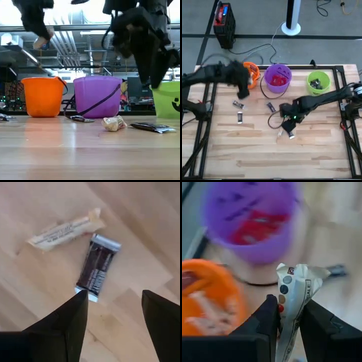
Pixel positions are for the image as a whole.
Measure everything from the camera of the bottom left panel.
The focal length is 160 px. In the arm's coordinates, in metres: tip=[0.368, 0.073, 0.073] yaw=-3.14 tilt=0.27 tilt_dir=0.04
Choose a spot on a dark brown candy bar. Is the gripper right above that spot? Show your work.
Dark brown candy bar: at (96, 269)
Spot straight below the gripper: (132, 264)
Offset right in the picture ≈ -0.037 m
Offset up in the picture ≈ -0.007 m
Picture right, in the arm's axes = (cos(yaw), sin(yaw)) = (cos(-3.14), sin(-3.14)) = (-1.000, -0.002)
Picture up, in the arm's axes = (-sin(yaw), cos(yaw)) = (0.002, -1.000)
Move = offset right · picture right + offset up · picture up = -0.037 · (-1.000, -0.002) + (-0.007) · (0.002, -1.000) = (0.037, 0.007) m
Goal = tip + move = (0.368, 0.073) + (0.037, 0.007) = (0.405, 0.080) m
Length of the move = √(0.037² + 0.007²) = 0.038 m
Lined up (within 0.02 m)? 0.038 ≥ 0.02, so no
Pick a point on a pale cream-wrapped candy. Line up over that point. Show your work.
Pale cream-wrapped candy: at (64, 229)
Spot straight below the gripper: (132, 264)
Offset right in the picture ≈ -0.068 m
Offset up in the picture ≈ 0.036 m
Picture right, in the arm's axes = (cos(yaw), sin(yaw)) = (cos(-3.14), sin(-3.14)) = (-1.000, -0.002)
Picture up, in the arm's axes = (-sin(yaw), cos(yaw)) = (0.002, -1.000)
Move = offset right · picture right + offset up · picture up = -0.068 · (-1.000, -0.002) + 0.036 · (0.002, -1.000) = (0.068, -0.036) m
Goal = tip + move = (0.368, 0.073) + (0.068, -0.036) = (0.436, 0.037) m
Length of the move = √(0.068² + (-0.036)²) = 0.077 m
Lined up before the move (within 0.02 m)? 0.077 ≥ 0.02, so no
